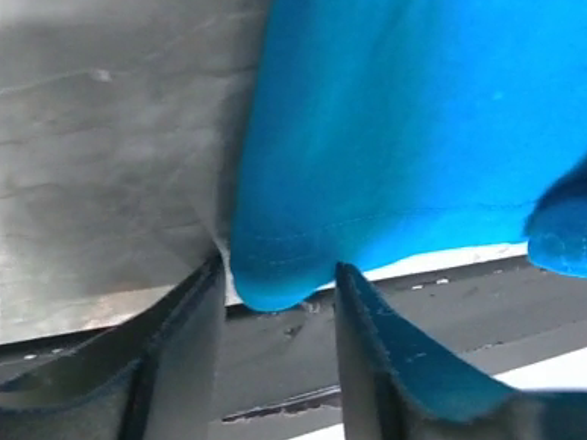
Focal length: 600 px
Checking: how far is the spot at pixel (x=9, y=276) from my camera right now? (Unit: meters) 0.124
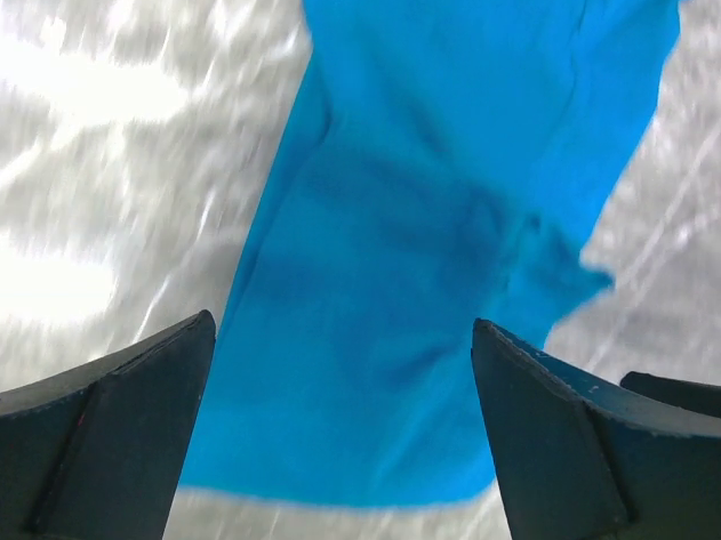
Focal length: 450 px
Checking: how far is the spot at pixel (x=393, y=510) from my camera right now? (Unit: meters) 0.312
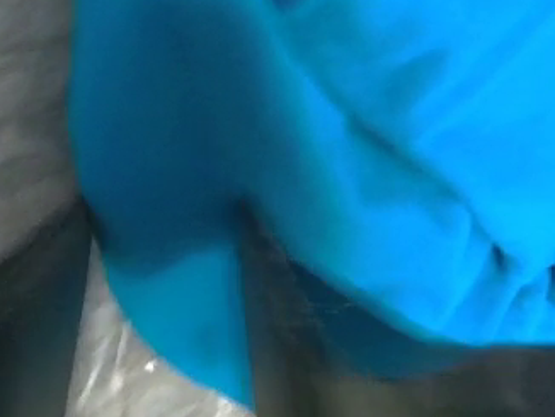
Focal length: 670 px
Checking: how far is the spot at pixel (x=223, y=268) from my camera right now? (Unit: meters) 0.161
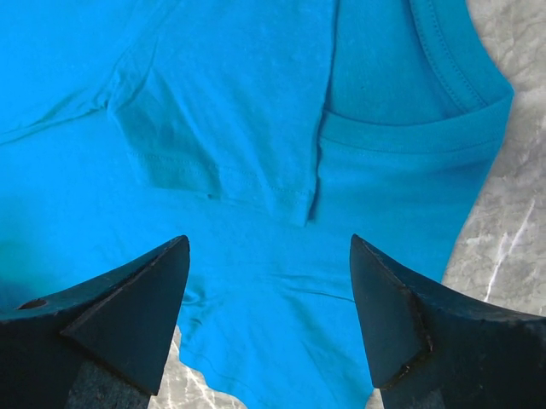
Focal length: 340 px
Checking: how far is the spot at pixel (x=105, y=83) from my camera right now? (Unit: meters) 0.258
